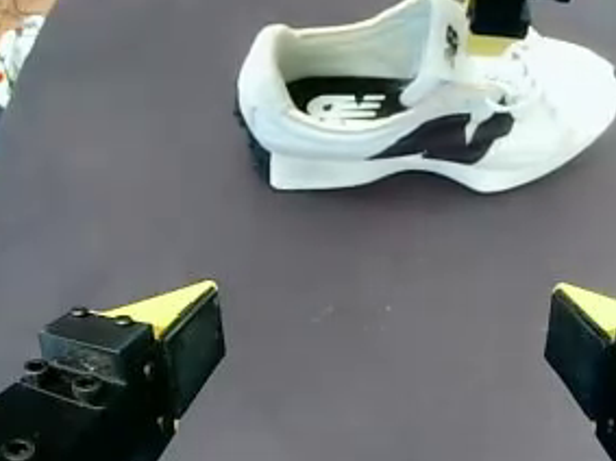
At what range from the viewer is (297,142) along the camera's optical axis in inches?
10.93

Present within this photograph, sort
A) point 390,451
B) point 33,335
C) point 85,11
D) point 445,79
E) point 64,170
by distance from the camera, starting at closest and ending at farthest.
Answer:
point 445,79
point 390,451
point 33,335
point 64,170
point 85,11

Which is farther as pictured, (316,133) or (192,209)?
(192,209)

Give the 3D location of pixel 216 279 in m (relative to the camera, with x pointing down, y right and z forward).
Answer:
(0.037, -0.066, 0.330)

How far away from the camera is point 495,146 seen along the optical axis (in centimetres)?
28.6

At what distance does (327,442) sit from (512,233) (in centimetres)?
20.3

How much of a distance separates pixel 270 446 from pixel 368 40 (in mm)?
288

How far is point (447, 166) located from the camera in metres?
0.308

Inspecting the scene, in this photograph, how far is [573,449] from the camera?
0.911ft

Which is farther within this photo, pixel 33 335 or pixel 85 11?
pixel 85 11

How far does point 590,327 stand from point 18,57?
3.797 feet

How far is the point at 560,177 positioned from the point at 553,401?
0.178m

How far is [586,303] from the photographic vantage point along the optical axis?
0.306ft

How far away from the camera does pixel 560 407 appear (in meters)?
0.287

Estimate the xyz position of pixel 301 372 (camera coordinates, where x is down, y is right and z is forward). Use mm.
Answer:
(100, -7, 311)

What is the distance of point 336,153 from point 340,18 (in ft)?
0.538

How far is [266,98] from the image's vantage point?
26.1 cm

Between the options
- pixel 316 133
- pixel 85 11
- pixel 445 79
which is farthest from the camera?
pixel 85 11

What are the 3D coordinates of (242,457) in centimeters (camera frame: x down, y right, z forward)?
(16.5, -5.2, 30.0)

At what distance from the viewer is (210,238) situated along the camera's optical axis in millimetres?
336

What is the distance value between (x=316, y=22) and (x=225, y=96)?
0.345 ft

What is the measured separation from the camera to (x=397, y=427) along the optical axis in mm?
297

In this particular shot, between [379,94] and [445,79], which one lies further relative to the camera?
[379,94]
